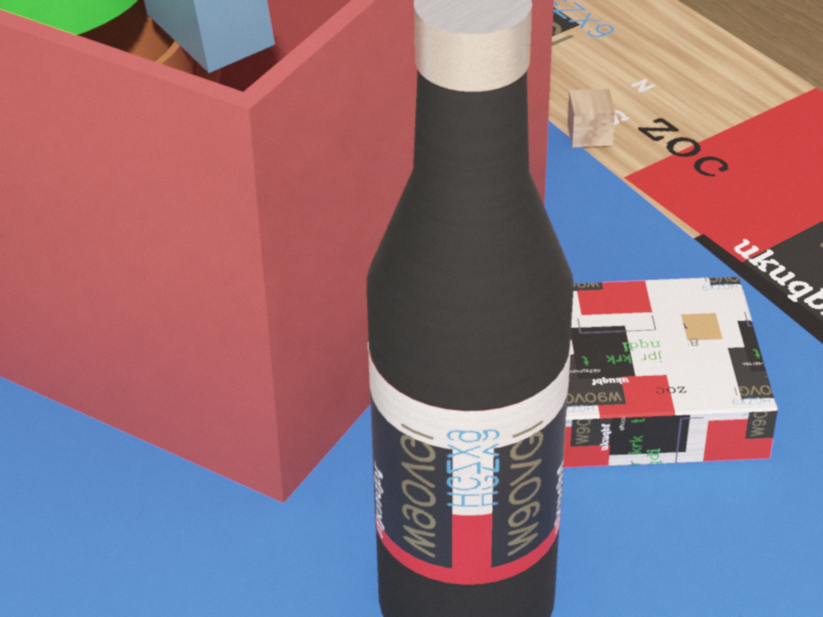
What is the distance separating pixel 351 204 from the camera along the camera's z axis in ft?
1.990

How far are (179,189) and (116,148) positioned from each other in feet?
0.083

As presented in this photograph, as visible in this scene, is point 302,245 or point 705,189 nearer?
point 302,245

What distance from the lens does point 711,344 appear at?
0.661m

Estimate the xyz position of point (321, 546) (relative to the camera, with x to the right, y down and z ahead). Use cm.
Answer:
(-3.2, 8.3, 62.4)

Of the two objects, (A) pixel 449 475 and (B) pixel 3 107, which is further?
(B) pixel 3 107

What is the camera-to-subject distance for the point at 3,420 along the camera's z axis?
26.50 inches

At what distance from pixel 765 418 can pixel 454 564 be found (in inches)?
5.80

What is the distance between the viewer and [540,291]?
496 mm

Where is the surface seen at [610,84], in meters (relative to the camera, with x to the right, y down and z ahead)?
(0.094, -0.105, 0.841)

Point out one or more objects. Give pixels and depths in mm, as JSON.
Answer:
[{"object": "bottle", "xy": [469, 337], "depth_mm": 492}, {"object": "box", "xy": [665, 374], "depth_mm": 649}]

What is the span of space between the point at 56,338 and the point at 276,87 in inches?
6.57

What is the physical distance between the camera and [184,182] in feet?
1.848

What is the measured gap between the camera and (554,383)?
0.518 meters

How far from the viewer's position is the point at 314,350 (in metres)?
0.619

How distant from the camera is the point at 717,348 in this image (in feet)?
2.164

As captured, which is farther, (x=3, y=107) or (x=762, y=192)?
(x=762, y=192)

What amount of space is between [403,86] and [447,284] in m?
0.142
